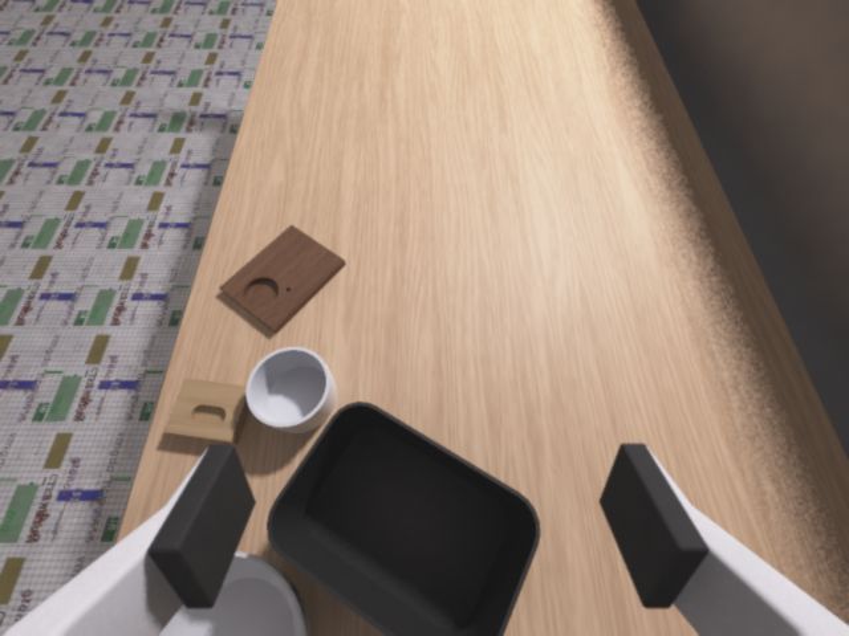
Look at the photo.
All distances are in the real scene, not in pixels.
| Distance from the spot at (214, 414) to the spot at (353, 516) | 18.0 cm |
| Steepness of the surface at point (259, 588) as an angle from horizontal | 0 degrees |
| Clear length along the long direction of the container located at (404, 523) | 17.6 cm |
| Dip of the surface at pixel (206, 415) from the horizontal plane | 1 degree |
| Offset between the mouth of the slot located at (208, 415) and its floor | 0.8 cm |
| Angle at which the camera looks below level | 64 degrees |
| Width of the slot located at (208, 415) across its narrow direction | 1.9 cm |
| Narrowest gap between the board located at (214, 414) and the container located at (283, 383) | 1.1 cm |
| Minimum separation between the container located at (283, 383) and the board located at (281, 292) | 4.6 cm |
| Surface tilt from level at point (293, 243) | 0 degrees |
